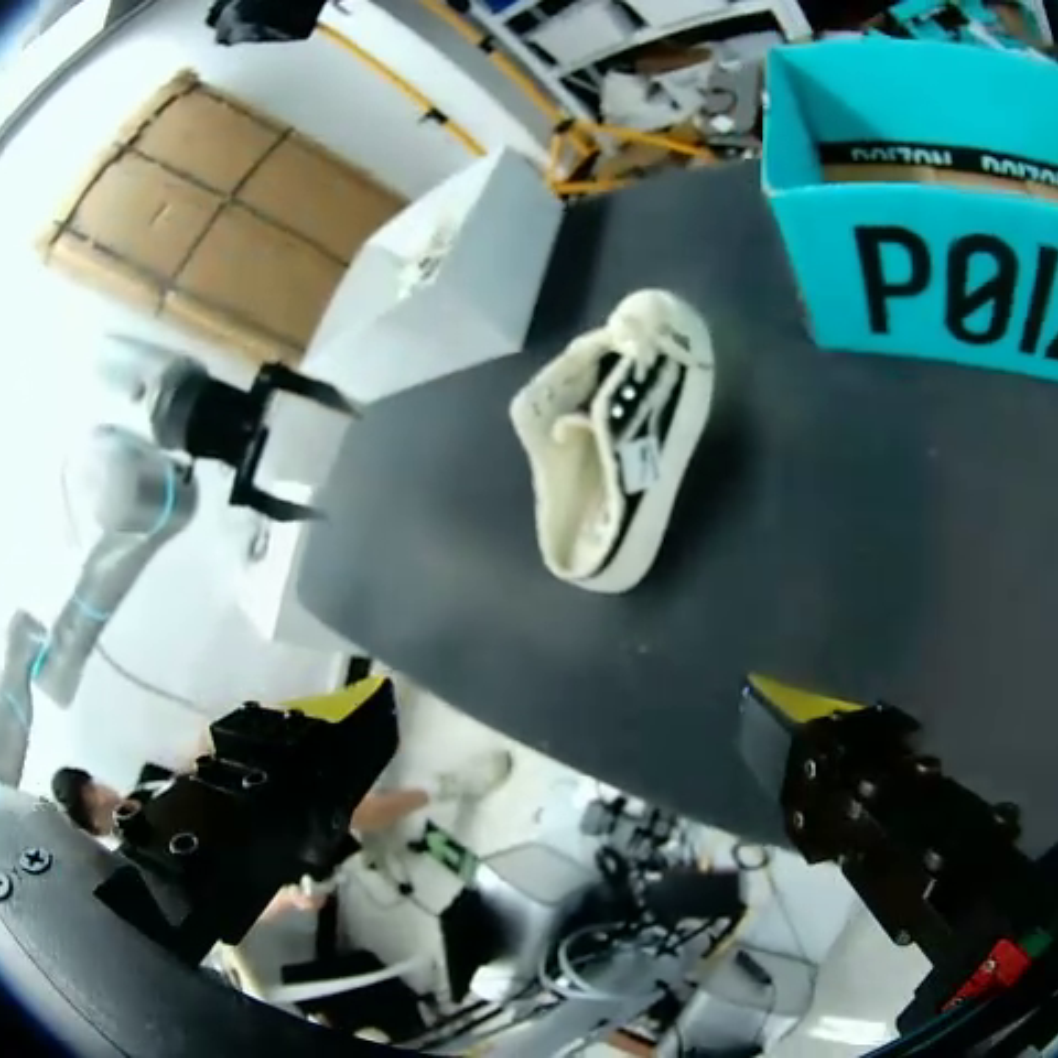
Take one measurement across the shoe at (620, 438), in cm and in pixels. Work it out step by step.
Physical size ≈ 13.9 cm
Edge pixels: (513, 399), (687, 463)
Size in the image = √((687 - 513)² + (463 - 399)²) = 185 px
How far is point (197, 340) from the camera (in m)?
1.062
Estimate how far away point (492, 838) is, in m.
1.164
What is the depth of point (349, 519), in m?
0.656
